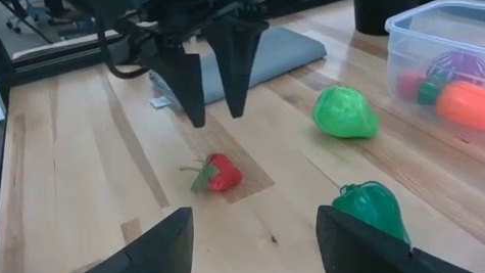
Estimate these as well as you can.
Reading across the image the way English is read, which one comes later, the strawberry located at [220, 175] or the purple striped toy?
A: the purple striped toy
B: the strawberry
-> A: the purple striped toy
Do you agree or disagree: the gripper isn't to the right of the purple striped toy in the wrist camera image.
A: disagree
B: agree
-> B: agree
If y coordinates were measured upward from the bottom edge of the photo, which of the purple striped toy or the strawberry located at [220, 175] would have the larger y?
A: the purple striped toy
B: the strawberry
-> A: the purple striped toy
